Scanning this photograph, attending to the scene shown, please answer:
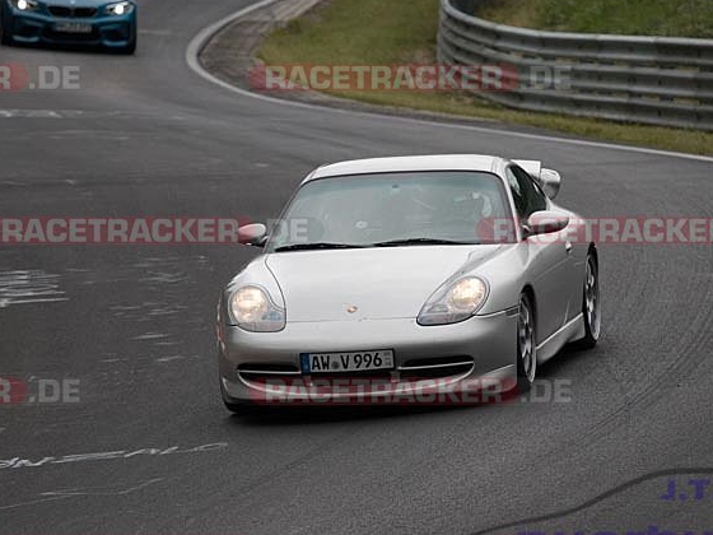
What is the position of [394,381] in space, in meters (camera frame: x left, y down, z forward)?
(-0.19, 0.58, 18.70)

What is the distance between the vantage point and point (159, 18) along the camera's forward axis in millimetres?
70499

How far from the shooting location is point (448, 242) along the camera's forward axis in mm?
20385

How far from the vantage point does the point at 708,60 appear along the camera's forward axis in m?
45.9

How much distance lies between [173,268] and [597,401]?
979 centimetres

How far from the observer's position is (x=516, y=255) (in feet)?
66.5

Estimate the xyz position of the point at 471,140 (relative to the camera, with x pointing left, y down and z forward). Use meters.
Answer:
(-1.33, -1.47, 42.42)

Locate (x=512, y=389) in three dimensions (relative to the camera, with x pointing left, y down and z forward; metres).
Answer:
(-0.83, 0.65, 19.47)

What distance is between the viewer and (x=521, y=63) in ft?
170

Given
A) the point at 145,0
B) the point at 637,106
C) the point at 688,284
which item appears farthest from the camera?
the point at 145,0

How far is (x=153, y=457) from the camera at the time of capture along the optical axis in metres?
17.4

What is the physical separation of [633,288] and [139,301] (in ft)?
11.4

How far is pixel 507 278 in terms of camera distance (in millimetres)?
19568

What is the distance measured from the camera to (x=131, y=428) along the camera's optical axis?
1872cm

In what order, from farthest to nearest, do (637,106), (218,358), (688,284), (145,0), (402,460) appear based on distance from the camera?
(145,0) → (637,106) → (688,284) → (218,358) → (402,460)

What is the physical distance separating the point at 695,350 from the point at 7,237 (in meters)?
11.2

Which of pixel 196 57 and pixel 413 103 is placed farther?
pixel 196 57

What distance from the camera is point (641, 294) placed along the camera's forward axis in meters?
25.1

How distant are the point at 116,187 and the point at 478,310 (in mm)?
17009

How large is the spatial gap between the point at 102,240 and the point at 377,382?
12361 mm

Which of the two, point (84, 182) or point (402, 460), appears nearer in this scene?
point (402, 460)

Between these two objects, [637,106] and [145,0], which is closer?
[637,106]

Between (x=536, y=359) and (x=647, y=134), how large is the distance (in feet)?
82.6
